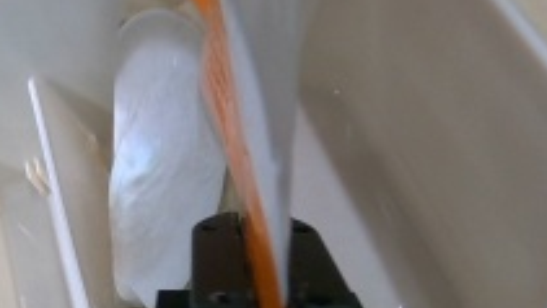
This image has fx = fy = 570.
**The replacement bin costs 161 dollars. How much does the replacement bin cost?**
161 dollars

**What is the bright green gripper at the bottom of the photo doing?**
The gripper is black, not green.

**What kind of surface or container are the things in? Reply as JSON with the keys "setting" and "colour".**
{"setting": "inside a smooth-walled bin or box", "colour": "pale grey-beige"}

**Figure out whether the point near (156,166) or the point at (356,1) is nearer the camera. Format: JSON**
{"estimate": "point near (156,166)"}

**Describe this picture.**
A blurry close view shows a thin white and orange item at a dark gripper, with a shiny whitish rounded object beside it in a pale container.

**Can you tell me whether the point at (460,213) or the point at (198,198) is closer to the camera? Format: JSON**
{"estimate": "point at (198,198)"}

